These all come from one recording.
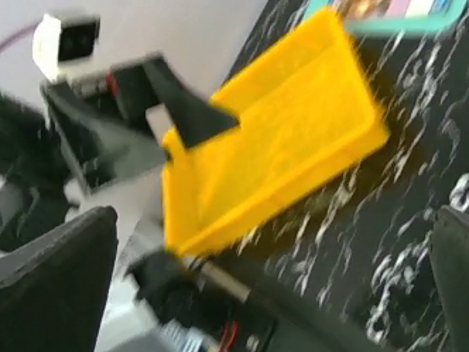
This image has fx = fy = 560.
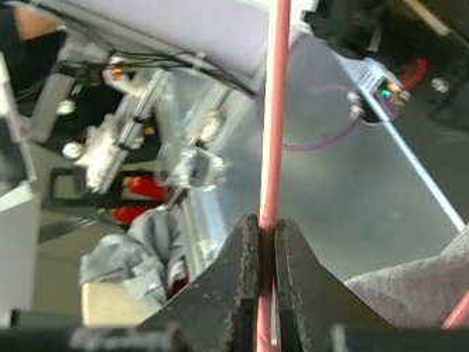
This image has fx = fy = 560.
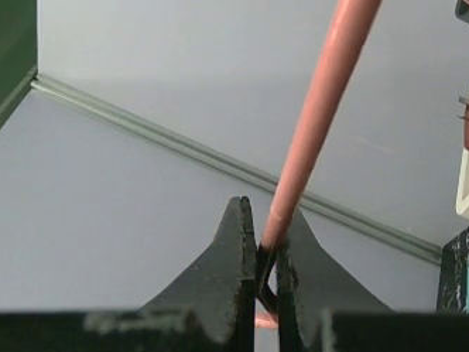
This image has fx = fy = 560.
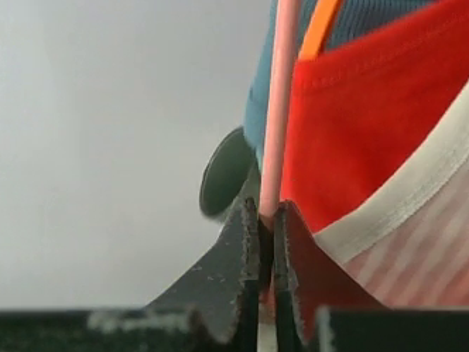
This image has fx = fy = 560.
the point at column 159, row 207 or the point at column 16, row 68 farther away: point at column 159, row 207
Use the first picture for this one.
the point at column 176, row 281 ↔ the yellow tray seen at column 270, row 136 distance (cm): 28.6
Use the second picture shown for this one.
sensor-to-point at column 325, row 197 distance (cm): 71.3
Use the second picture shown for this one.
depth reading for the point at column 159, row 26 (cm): 87.5
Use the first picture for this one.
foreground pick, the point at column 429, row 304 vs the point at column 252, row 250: point at column 429, row 304
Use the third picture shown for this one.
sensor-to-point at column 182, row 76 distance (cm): 102.3
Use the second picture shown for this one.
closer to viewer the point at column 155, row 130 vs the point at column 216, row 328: point at column 216, row 328
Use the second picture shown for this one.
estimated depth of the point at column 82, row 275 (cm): 152.5
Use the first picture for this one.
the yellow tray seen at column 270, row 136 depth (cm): 85.6
